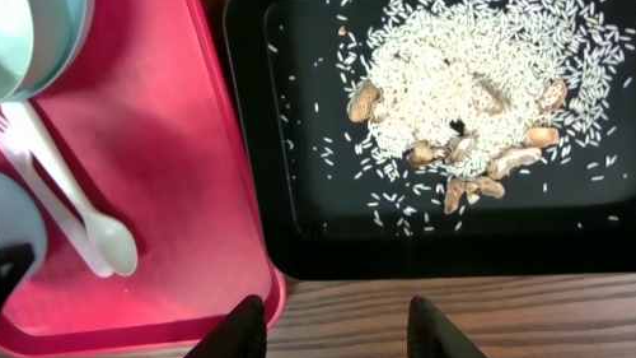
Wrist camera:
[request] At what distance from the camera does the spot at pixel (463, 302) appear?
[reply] 29.8 cm
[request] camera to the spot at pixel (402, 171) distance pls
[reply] 27.1 cm
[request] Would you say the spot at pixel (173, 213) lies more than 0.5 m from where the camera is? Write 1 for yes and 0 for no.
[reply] 0
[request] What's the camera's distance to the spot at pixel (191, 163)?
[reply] 30.1 cm
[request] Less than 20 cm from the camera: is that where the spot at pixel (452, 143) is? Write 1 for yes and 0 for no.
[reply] 0
